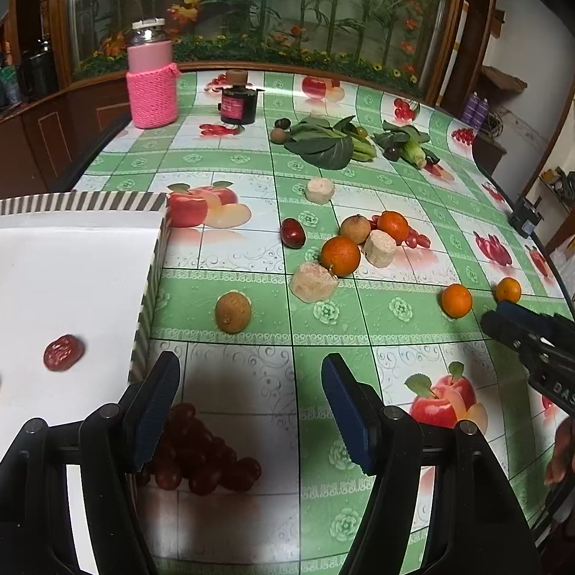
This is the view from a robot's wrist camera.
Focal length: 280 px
Operator: Pulled directly away from the camera, would the dark jar lead the way ahead of the red date?
Robot: yes
Operator: Which direction, right or left, in the image should the red date be carried to place it onto the brown round fruit at 233,312?
Robot: right
Operator: Which half of the photo could you skip when looking for the pink knit-covered bottle at 153,81, right or left?
Robot: right
Operator: Reading the image from its left edge, does the red date come later than the brown round fruit at 233,312?
Robot: no
Operator: Once the picture is rotated 180 degrees, which would have the smaller top-origin y pixel value, the pink knit-covered bottle at 153,81 or the brown round fruit at 233,312?
Robot: the brown round fruit
Operator: Is the pink knit-covered bottle at 153,81 lost if only the left half of the frame is kept?
Robot: no
